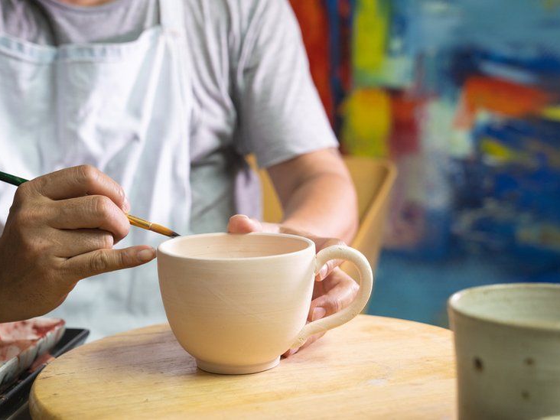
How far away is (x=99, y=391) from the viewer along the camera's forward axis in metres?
0.57

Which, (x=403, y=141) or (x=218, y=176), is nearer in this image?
(x=218, y=176)

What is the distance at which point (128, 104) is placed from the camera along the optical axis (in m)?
1.17

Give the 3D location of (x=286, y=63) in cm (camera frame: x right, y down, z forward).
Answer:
(1, -27, 127)

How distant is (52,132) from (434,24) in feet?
4.08

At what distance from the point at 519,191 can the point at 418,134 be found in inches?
13.0

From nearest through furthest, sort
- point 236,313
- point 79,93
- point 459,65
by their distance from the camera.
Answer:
point 236,313
point 79,93
point 459,65

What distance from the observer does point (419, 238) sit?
2.03 meters

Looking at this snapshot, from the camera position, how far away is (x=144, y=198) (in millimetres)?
1164

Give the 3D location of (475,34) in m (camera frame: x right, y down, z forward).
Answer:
(0.55, -0.49, 1.94)

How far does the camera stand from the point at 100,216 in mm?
660

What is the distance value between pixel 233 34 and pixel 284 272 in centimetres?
76

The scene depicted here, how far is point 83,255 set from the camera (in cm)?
69

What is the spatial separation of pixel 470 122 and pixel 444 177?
172 millimetres

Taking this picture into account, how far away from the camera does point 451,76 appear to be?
197cm

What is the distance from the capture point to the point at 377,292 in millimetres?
2068

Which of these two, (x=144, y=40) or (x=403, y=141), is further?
(x=403, y=141)

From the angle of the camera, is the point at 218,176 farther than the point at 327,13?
No

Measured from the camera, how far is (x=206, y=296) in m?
0.56

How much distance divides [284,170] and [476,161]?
0.89m

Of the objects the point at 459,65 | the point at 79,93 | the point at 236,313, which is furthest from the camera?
the point at 459,65

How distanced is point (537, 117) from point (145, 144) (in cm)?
120

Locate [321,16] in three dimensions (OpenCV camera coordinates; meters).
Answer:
(0.12, -0.57, 2.04)
